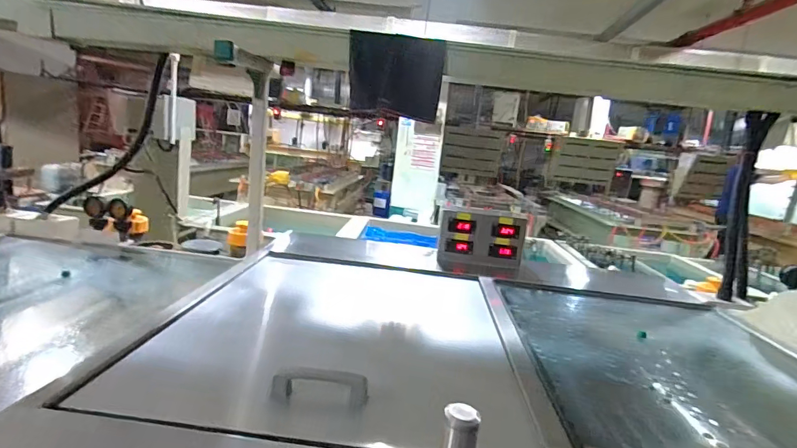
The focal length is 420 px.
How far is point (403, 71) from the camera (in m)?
1.215
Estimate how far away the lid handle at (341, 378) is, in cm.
62.8
